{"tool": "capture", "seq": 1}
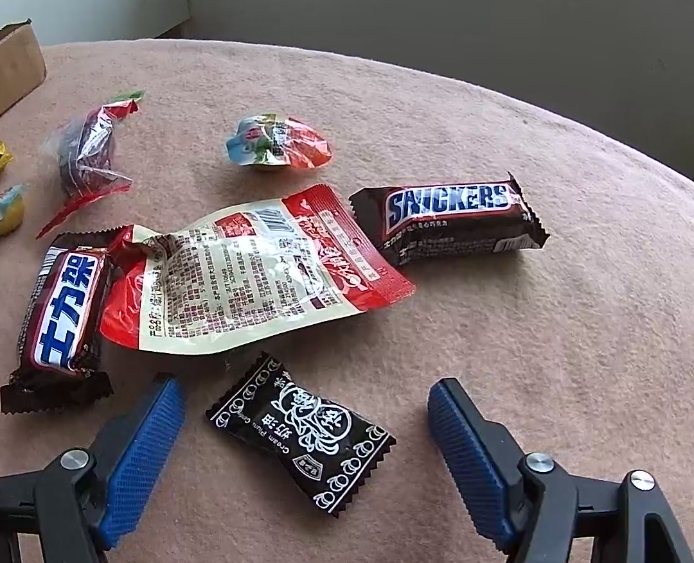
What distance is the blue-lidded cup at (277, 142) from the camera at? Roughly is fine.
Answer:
The camera is separated from the blue-lidded cup at (277, 142) by 17 centimetres.
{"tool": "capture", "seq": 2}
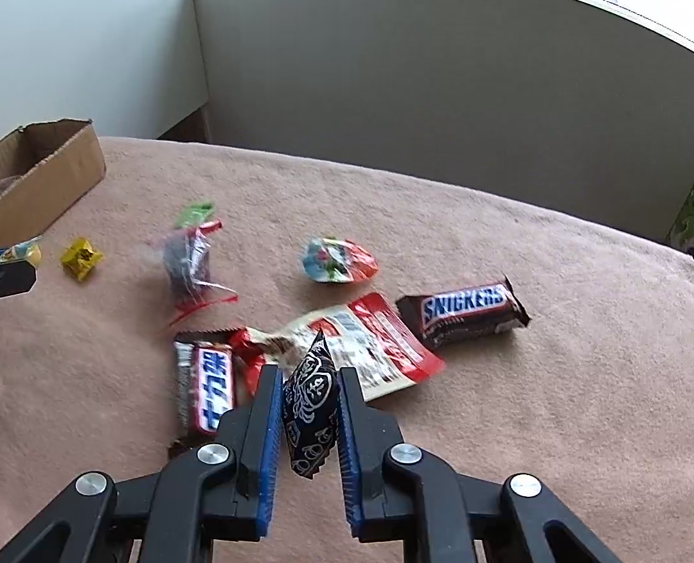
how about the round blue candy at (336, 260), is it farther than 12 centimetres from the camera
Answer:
yes
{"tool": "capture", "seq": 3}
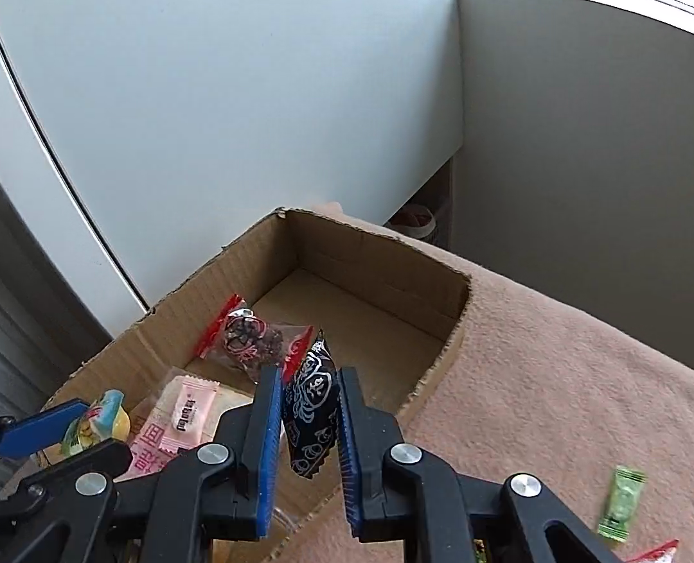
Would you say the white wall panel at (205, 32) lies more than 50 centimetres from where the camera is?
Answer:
no
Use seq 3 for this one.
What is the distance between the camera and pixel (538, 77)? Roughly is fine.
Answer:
Looking through the camera, pixel (538, 77) is about 52 centimetres away.
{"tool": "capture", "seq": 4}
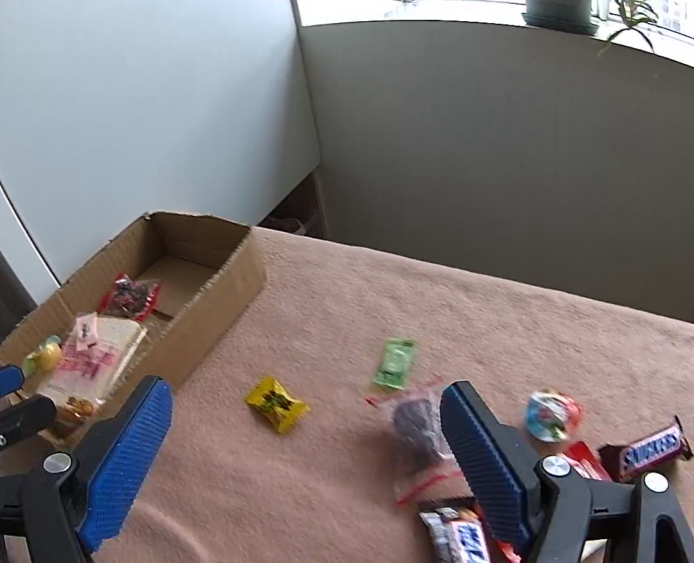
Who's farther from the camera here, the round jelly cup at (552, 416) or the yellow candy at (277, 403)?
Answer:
Of the round jelly cup at (552, 416) and the yellow candy at (277, 403), the more remote from the camera is the yellow candy.
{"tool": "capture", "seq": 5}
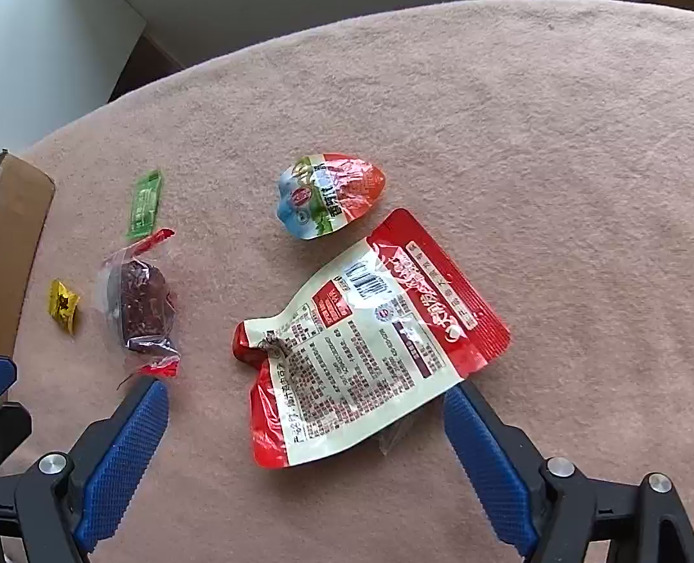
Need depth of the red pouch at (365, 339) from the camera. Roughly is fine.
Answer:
The camera is separated from the red pouch at (365, 339) by 14 centimetres.
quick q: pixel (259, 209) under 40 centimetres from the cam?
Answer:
yes
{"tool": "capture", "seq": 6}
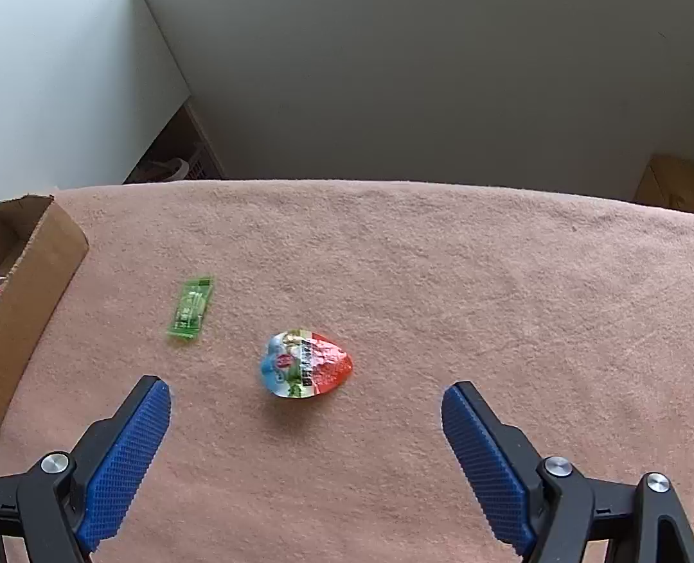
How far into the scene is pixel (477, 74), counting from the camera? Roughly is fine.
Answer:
The distance from the camera to pixel (477, 74) is 58 centimetres.
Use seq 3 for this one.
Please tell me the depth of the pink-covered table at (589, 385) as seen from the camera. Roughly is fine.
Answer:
Judging by eye, the pink-covered table at (589, 385) is 23 centimetres from the camera.
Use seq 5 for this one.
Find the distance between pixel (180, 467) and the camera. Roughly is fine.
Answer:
Pixel (180, 467) is at a depth of 16 centimetres.
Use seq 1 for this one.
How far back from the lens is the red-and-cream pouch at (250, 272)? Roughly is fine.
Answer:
The distance from the camera to the red-and-cream pouch at (250, 272) comes out to 13 centimetres.
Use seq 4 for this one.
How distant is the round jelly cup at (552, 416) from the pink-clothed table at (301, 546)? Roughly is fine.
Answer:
Going straight from the pink-clothed table at (301, 546) to the round jelly cup at (552, 416) covers 18 centimetres.
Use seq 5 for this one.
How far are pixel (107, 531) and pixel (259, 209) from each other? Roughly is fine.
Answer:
Measured point to point, pixel (107, 531) and pixel (259, 209) are 16 centimetres apart.
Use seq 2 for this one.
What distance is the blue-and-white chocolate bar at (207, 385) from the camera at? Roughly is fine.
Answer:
The blue-and-white chocolate bar at (207, 385) lies at roughly 18 centimetres from the camera.
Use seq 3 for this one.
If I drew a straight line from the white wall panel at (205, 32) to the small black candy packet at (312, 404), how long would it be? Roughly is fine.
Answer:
Between the white wall panel at (205, 32) and the small black candy packet at (312, 404), the distance is 28 centimetres.
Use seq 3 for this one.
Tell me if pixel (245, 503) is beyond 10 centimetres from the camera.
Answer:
no
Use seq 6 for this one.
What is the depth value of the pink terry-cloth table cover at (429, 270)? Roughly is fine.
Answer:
Along the camera's viewing axis, the pink terry-cloth table cover at (429, 270) is 24 centimetres out.
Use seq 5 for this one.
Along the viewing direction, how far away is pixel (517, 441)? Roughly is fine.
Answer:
The range from the camera to pixel (517, 441) is 8 centimetres.
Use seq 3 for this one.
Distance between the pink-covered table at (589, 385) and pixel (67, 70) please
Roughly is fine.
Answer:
The distance from the pink-covered table at (589, 385) to pixel (67, 70) is 40 centimetres.
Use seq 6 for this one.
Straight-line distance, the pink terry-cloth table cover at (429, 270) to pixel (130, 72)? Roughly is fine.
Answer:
Between the pink terry-cloth table cover at (429, 270) and pixel (130, 72), the distance is 65 centimetres.
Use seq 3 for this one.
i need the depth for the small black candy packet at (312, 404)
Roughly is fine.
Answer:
The distance from the camera to the small black candy packet at (312, 404) is 11 centimetres.
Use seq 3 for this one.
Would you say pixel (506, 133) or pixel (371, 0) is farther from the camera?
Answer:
Measured from the camera, the farther of pixel (506, 133) and pixel (371, 0) is pixel (506, 133).
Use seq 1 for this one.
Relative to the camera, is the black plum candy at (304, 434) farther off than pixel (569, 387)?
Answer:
no
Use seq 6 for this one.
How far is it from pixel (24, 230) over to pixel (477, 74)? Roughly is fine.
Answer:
Straight-line distance, pixel (24, 230) to pixel (477, 74): 70 centimetres.
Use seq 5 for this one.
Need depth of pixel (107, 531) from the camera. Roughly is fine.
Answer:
In camera coordinates, pixel (107, 531) has a depth of 6 centimetres.
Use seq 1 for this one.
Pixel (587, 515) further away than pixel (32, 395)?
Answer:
no
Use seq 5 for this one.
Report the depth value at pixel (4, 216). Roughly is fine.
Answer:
The estimated depth of pixel (4, 216) from the camera is 23 centimetres.
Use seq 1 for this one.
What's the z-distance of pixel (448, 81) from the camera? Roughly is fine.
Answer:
The z-distance from the camera to pixel (448, 81) is 25 centimetres.
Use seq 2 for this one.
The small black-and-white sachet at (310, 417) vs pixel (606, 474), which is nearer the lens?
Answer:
Weighing the small black-and-white sachet at (310, 417) against pixel (606, 474) for camera distance, the nearer is the small black-and-white sachet at (310, 417).
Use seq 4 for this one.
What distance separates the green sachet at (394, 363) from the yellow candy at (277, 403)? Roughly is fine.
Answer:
The actual distance between the green sachet at (394, 363) and the yellow candy at (277, 403) is close to 9 centimetres.
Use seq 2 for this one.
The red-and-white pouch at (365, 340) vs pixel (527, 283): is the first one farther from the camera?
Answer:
no
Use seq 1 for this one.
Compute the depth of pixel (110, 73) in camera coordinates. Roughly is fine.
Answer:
The distance between the lens and pixel (110, 73) is 25 centimetres.
